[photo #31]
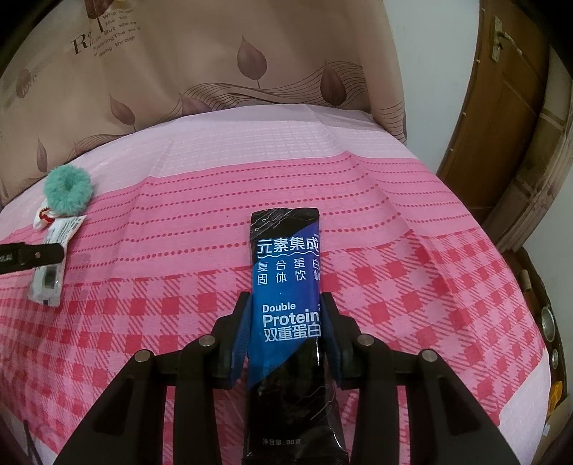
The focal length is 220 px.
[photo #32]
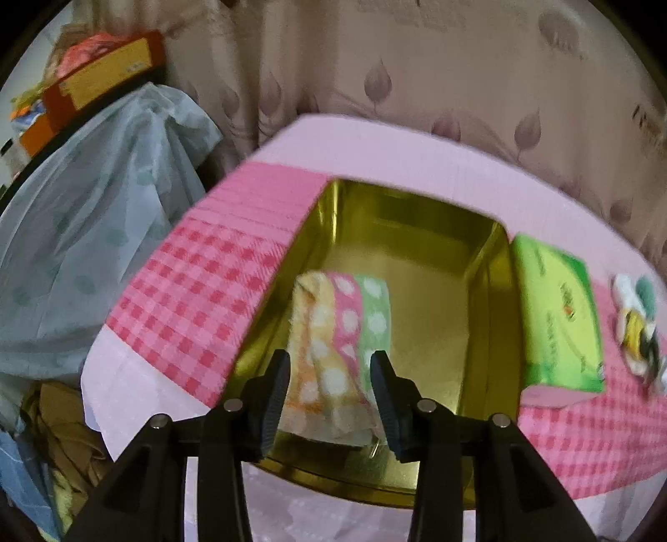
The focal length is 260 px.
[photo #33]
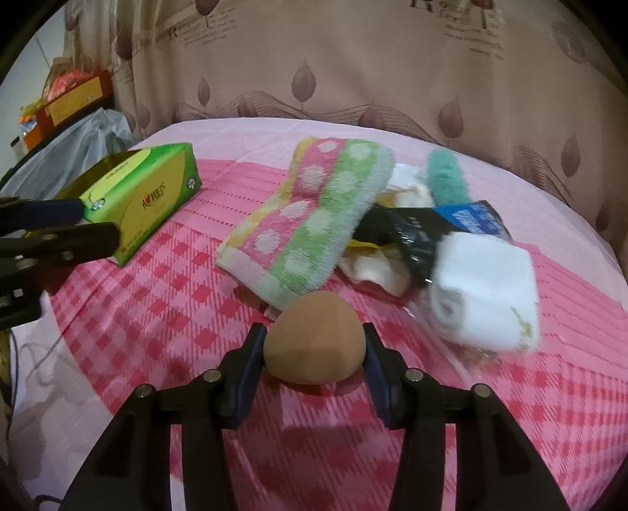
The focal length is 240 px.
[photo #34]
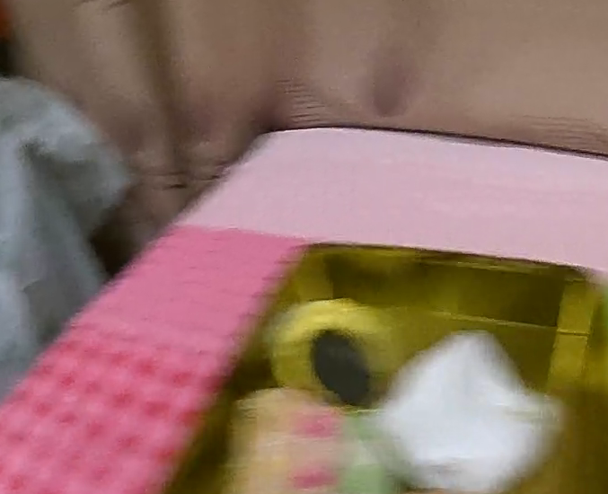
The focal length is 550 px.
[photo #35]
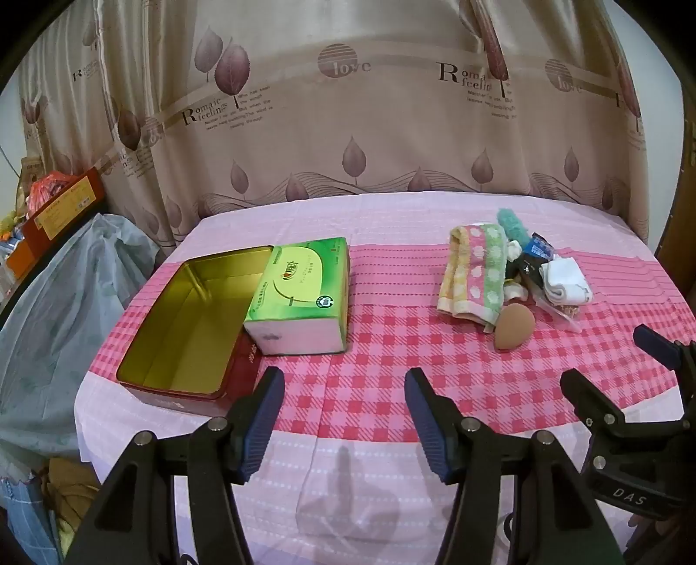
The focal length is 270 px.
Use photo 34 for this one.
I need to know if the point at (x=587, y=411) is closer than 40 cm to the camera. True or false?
true

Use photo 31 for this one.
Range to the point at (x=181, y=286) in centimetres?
Somewhere near 12.8 cm.

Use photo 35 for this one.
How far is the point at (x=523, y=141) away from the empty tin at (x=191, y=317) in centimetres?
~72.0 cm

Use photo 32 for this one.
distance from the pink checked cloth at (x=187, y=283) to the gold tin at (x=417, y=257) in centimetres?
approx 22.3 cm

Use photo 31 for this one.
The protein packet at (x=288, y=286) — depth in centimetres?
Approximately 11.2 cm.

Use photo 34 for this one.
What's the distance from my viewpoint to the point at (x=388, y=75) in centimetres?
Approximately 54.0 cm.

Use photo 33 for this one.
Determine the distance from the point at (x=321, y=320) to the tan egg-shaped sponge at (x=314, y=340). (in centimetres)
I'd say 0.8 cm.

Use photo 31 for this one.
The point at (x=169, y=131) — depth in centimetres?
It's about 29.3 cm away.

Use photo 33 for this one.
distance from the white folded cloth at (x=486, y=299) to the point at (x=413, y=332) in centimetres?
Roughly 5.4 cm in a straight line.

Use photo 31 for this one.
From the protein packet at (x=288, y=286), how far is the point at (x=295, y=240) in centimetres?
The distance is about 3.1 cm.

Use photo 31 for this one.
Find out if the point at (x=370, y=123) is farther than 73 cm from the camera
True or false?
false

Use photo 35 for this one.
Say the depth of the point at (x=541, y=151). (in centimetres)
That's 39.8 cm.

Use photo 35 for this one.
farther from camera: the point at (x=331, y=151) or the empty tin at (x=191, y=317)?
The point at (x=331, y=151) is the farther one.

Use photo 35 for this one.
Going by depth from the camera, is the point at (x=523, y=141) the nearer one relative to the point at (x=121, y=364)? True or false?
false

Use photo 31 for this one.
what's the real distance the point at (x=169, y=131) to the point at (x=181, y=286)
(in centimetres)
Somewhere around 29.4 cm.

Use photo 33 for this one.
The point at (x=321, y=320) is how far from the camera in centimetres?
Estimated at 8.9 cm.

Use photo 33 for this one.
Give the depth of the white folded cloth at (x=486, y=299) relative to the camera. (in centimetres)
It's 8.8 cm away.

